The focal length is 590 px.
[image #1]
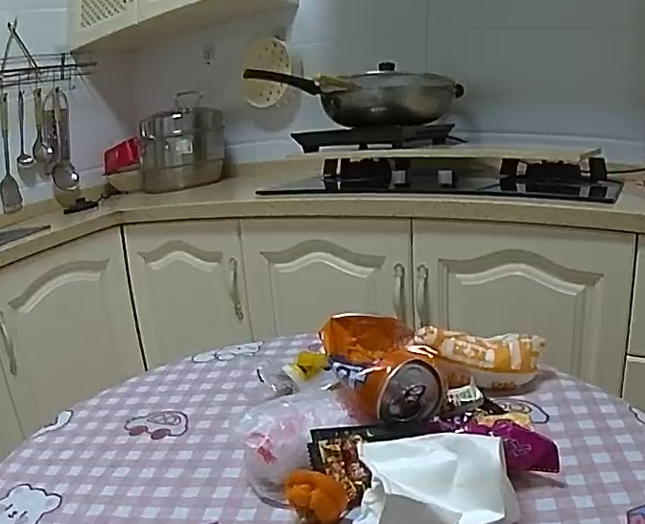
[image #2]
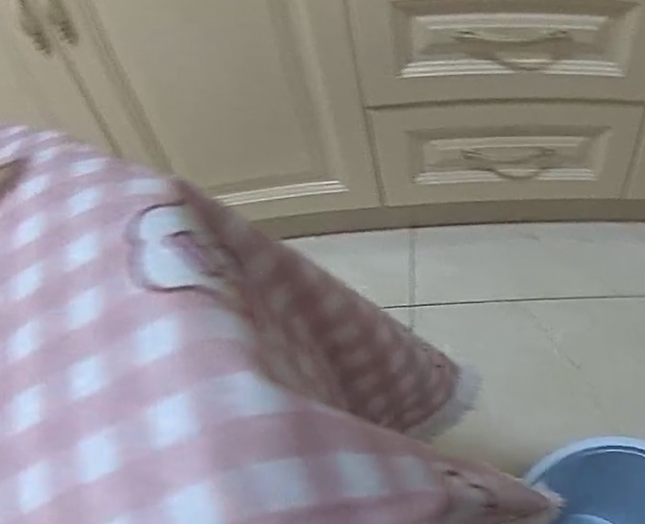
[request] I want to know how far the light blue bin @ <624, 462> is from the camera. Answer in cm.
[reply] 53.0
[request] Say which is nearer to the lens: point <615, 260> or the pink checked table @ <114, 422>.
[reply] pink checked table @ <114, 422>
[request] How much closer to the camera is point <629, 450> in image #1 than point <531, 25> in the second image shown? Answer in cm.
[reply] 31.4
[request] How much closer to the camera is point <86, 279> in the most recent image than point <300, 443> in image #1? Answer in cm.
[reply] 19.5
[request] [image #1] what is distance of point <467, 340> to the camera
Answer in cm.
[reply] 47.7
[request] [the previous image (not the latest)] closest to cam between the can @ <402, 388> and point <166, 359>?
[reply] can @ <402, 388>
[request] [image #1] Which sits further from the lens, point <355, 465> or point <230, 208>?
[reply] point <230, 208>
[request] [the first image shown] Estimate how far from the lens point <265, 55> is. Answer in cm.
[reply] 180.3
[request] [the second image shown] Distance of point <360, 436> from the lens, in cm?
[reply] 15.6
